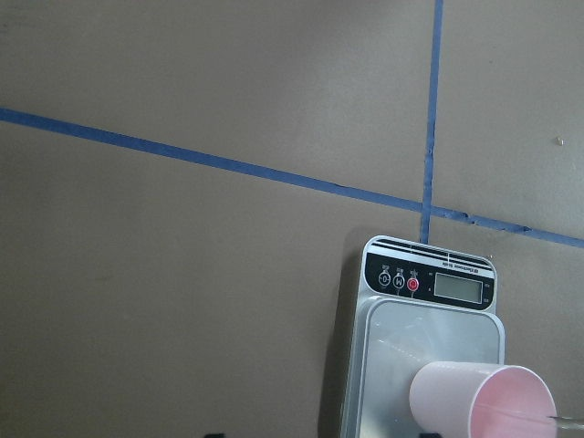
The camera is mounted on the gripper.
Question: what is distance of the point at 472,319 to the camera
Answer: The depth is 0.387m.

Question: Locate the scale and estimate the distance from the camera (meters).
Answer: 411,337, 0.365m

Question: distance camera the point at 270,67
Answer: The camera is 0.388m from the point at 270,67.

